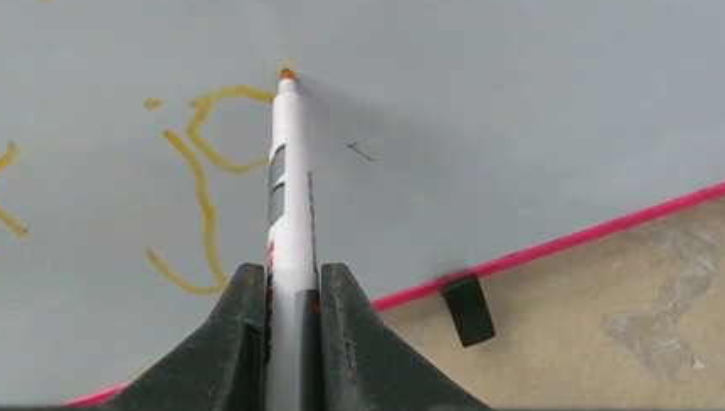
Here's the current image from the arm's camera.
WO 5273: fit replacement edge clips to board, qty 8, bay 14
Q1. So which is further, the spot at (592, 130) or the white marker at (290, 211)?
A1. The spot at (592, 130).

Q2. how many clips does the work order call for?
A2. 8 clips

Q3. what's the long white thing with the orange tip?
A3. It's a marker pen with its cap off.

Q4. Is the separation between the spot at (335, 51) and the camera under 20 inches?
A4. Yes.

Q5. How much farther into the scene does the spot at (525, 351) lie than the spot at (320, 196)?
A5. 2.1 inches.

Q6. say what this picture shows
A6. A gripper is holding an uncapped marker over a whiteboard that has yellow lines drawn on it.

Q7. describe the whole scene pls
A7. A pale whiteboard with a pink edge fills most of the view, with curvy yellow strokes and a dot on its left side. Two dark gripper fingers hold a white marker pointing up the board. A small black piece sits on the board's edge, and a beige surface with some clear shiny patches shows at the lower right.

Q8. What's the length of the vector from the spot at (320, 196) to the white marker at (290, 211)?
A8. 3.1 inches.

